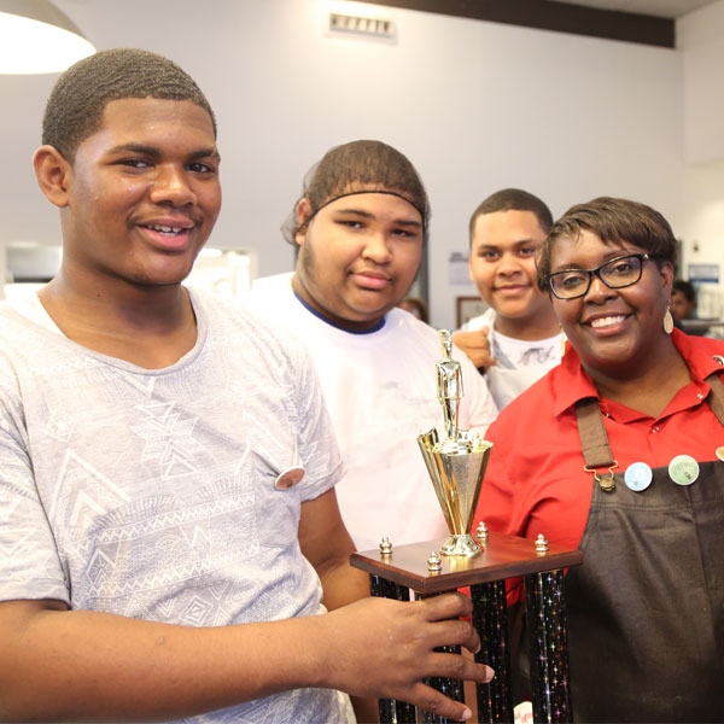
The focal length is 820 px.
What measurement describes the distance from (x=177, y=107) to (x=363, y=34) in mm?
5694

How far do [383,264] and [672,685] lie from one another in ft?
3.54

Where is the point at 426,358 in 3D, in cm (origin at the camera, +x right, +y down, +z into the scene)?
(16, -1, 208)

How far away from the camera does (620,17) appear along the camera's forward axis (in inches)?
292

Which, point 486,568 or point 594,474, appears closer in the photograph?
point 486,568

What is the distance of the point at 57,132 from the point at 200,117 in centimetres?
20

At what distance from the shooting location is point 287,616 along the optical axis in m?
1.18

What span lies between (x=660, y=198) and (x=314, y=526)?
23.1 feet

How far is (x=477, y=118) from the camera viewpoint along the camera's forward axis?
22.2ft

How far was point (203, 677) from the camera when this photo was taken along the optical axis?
990 mm

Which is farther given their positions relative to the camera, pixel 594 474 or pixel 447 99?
pixel 447 99

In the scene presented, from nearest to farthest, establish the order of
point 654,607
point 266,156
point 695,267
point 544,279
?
point 654,607, point 544,279, point 266,156, point 695,267

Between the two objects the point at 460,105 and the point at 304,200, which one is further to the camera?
the point at 460,105

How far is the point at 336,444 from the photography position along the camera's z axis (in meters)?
1.45

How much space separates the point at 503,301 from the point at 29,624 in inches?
78.4

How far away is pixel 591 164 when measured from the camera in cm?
723

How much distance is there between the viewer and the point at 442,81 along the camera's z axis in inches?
261

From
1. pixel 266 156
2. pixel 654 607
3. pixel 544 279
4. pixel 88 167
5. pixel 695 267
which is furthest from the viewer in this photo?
pixel 695 267

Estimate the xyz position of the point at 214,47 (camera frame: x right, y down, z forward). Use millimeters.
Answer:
(-1069, -2273, 5922)

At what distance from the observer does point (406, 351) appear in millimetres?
2057

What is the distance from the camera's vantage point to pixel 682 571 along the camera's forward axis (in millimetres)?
1643

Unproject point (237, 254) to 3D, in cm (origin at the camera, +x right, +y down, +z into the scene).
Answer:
(-92, -80, 605)

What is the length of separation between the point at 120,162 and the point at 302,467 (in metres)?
0.51
